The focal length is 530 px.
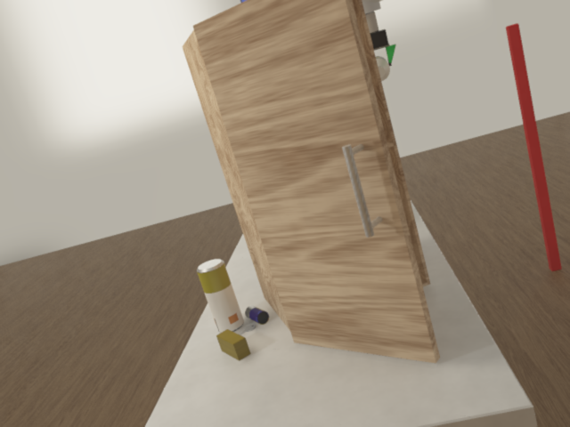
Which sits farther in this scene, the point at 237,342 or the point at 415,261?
the point at 237,342

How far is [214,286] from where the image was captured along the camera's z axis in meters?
0.974

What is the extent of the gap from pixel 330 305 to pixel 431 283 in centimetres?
24.9

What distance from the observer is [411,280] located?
0.690m

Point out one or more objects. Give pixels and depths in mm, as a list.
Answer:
- battery [256, 315]: 986 mm
- can [220, 295]: 979 mm
- block [233, 344]: 877 mm

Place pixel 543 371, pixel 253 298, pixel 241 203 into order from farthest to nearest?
pixel 543 371, pixel 253 298, pixel 241 203

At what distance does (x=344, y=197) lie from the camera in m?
0.707

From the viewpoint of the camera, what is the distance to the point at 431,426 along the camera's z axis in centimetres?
61.1

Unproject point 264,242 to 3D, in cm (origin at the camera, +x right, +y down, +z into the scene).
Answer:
(-3.3, 4.6, 83.9)

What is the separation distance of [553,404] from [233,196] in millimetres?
1163

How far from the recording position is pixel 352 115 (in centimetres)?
65.2

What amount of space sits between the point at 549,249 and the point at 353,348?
1.751 metres

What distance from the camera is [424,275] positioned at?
951 millimetres

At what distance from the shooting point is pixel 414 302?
2.296 feet

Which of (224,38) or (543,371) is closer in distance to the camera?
(224,38)

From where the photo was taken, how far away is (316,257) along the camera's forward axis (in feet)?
2.559

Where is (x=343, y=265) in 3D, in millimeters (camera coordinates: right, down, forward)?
(83, 74, 753)

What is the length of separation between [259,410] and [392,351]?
0.668 feet
